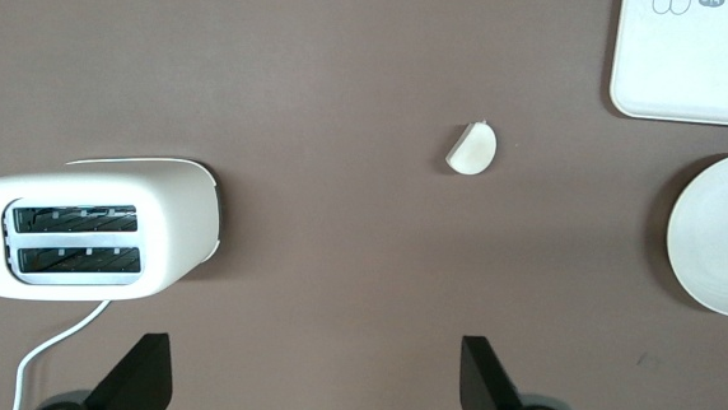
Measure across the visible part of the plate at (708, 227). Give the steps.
Physical size ≈ 16.7 cm
Edges: (708, 168), (708, 307)
Size in pixels = 307 − 168 = 139 px
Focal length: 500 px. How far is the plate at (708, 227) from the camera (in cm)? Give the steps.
Distance from the camera = focal length × physical size / size in pixels = 500 × 16.7 / 139 = 60.1 cm
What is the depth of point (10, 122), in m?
0.640
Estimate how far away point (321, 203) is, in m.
0.625
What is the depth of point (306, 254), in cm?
63.4
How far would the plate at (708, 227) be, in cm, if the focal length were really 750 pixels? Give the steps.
Distance from the camera = focal length × physical size / size in pixels = 750 × 16.7 / 139 = 90.1 cm
